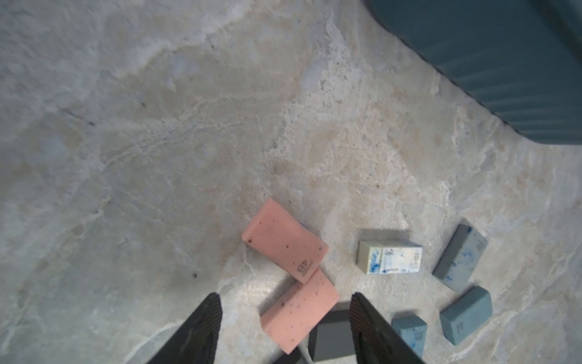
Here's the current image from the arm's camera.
How far forward until the jaws are level with the dark grey eraser at [332, 338] in centimetres? Leave out the unit.
1.0
How far left or right should I steer the arm to line up with the pink eraser at [299, 315] in centimetres? Leave out the unit. Count right as positive.
0.7
What two moves in the plane at right angles to the fingers would put the TCP in line with the dark grey eraser at [332, 338] in centimetres? Leave out the unit. Count right and up as positive.
2.8, -4.8
Determine whether the white eraser at [390, 256] is within 3 centimetres of the end-effector fingertips. (Y/N)
N.
Along the approach axis only, how far from the fingertips to the pink eraser at [299, 315] in centimetres? Leave out the unit.
1.0
